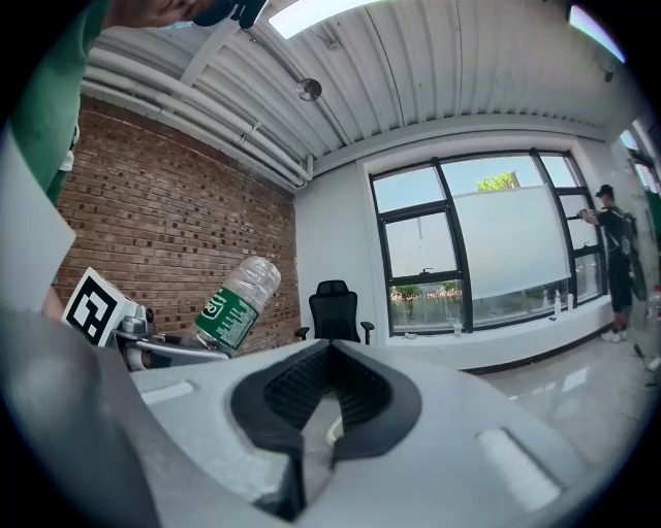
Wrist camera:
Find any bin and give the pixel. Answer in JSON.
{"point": null}
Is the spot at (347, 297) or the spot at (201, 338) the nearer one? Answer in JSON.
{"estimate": "spot at (201, 338)"}
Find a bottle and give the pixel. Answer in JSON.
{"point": [237, 300]}
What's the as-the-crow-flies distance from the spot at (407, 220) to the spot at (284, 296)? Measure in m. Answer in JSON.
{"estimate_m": 1.80}
